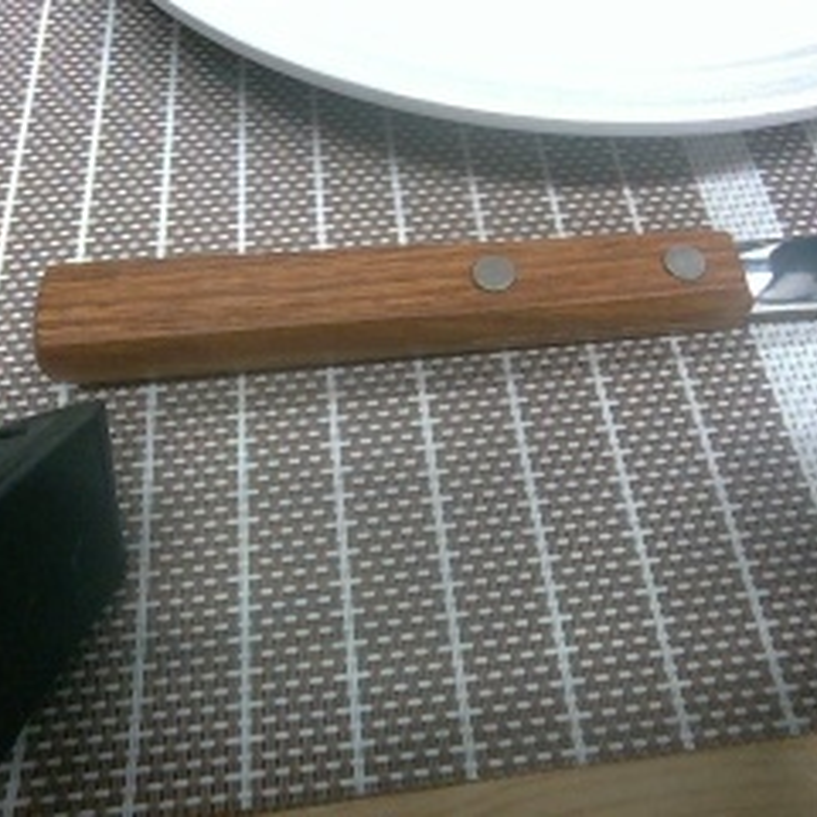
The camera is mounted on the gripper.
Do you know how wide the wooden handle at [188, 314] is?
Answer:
0.6 in
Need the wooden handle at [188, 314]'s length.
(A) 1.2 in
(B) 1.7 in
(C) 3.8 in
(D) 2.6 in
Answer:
C
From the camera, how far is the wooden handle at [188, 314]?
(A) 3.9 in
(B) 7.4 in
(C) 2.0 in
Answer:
A
